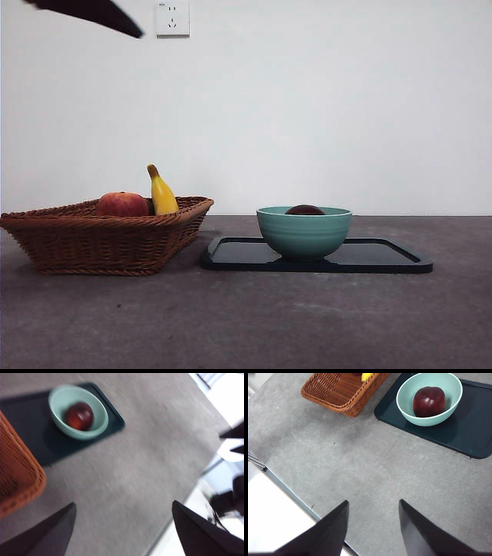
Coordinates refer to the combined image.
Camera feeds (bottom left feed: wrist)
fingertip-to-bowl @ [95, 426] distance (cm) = 32.0
